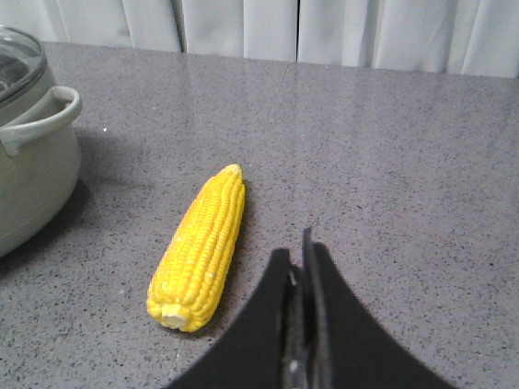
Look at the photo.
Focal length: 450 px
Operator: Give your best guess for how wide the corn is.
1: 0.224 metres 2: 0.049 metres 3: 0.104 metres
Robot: 2
